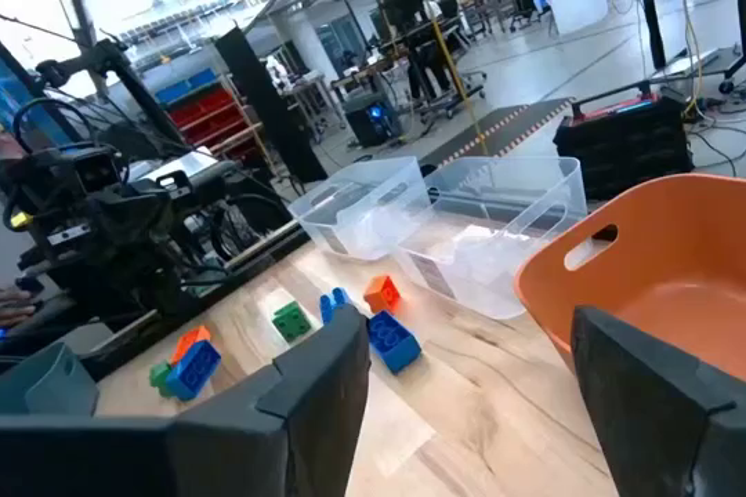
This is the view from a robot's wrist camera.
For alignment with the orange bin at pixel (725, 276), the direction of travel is right.
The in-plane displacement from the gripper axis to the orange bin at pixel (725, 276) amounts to 7.4 in to the right and 2.5 in down.
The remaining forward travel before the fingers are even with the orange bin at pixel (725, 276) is 6.9 in.
